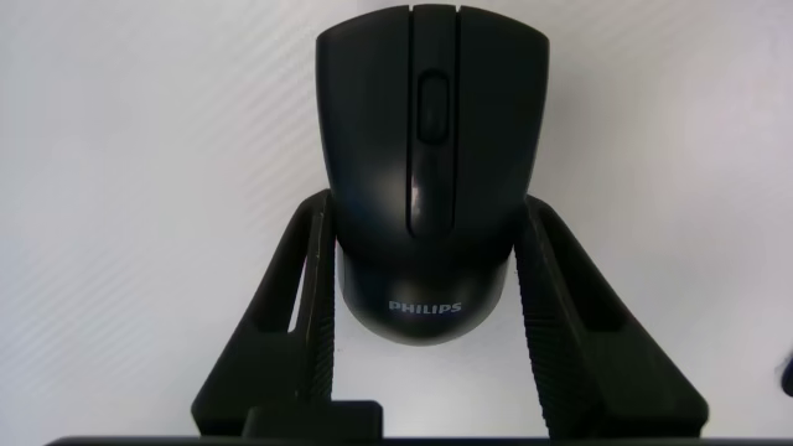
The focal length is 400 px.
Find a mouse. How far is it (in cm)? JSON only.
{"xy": [434, 68], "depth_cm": 9.1}
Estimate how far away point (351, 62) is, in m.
0.095
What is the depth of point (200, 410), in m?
0.065
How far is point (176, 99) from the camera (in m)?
0.144
